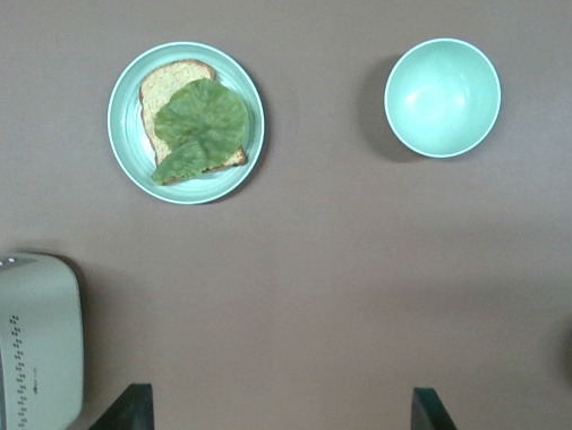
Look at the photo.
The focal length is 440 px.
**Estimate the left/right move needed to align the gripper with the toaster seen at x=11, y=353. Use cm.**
I'd say 30.8 cm to the left.

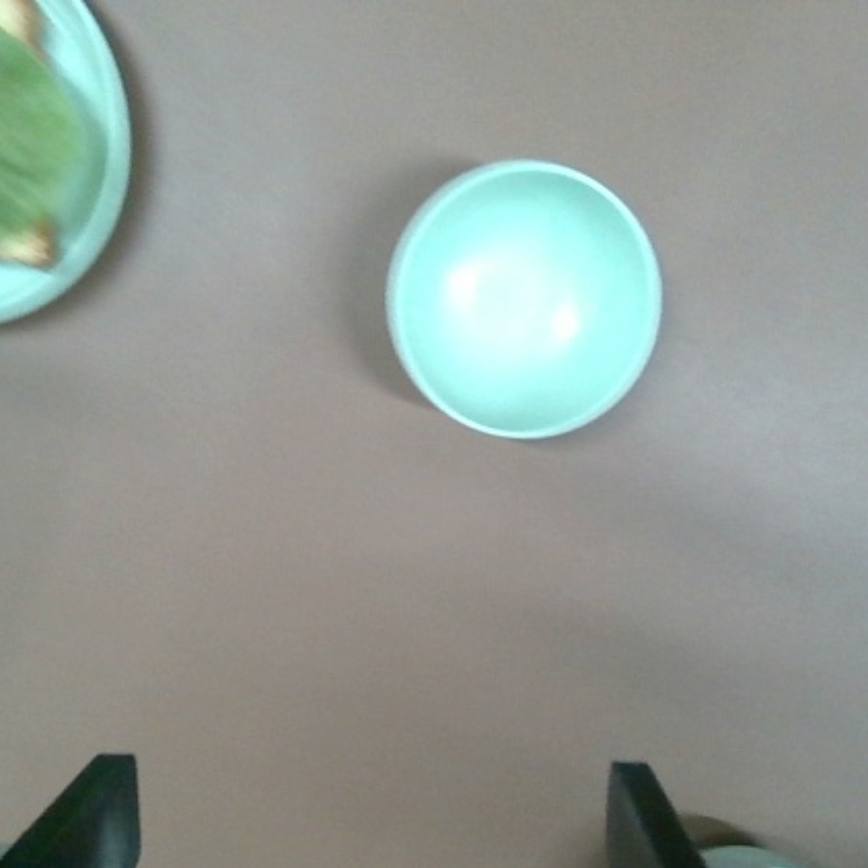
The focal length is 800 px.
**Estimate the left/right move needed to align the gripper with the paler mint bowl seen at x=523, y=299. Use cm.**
I'd say 6.5 cm to the right.

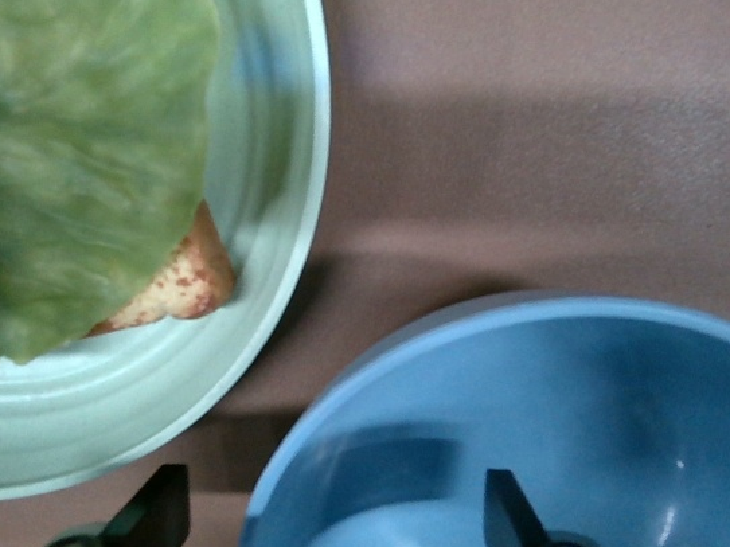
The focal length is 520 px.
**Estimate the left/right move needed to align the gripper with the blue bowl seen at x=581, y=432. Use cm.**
I'd say 7.2 cm to the right.

